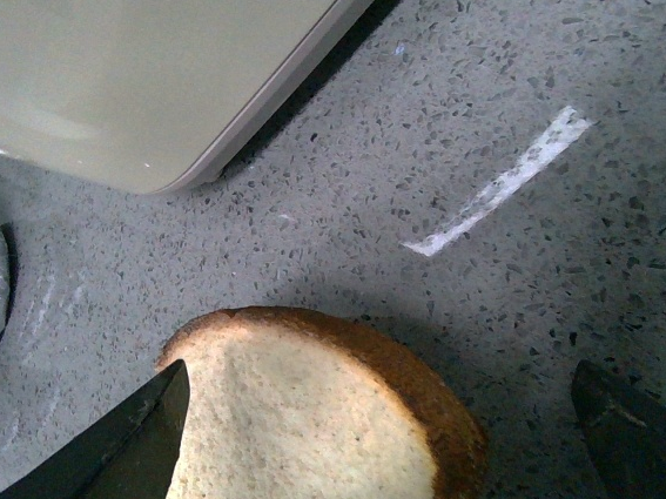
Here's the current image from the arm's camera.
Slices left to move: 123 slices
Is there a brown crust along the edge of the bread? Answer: Yes, the bread has a brown crust along its edge.
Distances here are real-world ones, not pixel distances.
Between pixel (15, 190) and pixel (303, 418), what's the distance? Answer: 11.5 inches.
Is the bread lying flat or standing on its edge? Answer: Lying flat
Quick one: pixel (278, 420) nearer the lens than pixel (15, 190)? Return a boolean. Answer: True
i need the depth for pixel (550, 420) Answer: 4.1 inches.
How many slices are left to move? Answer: There are 123 slices left to move.
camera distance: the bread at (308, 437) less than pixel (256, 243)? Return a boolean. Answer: True
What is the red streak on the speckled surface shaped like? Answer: The streak is white, a short line
